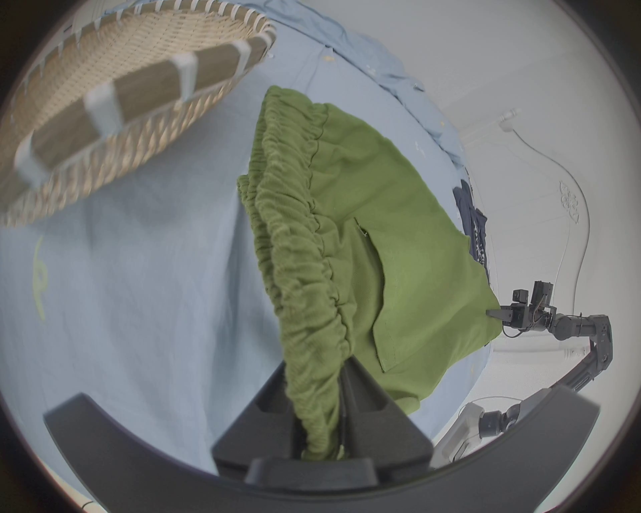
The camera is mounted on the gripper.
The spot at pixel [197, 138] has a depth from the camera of 0.095 meters.
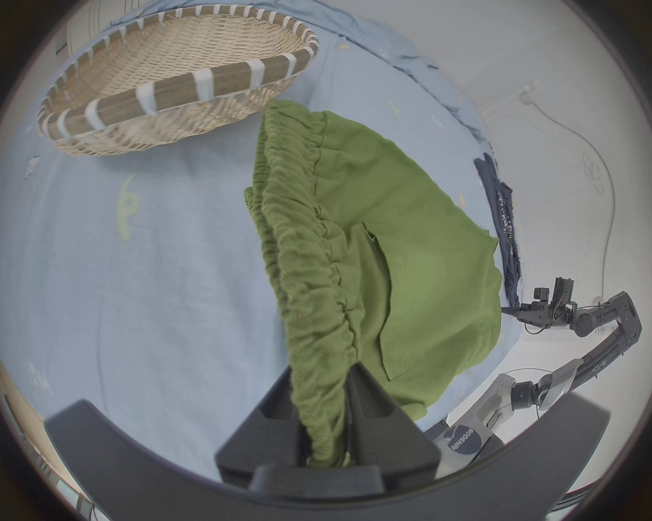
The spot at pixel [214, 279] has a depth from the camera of 0.112 meters.
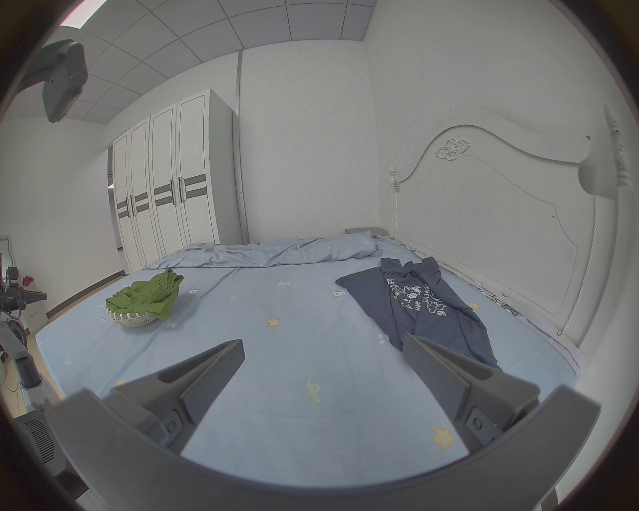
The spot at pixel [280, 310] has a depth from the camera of 0.504 meters.
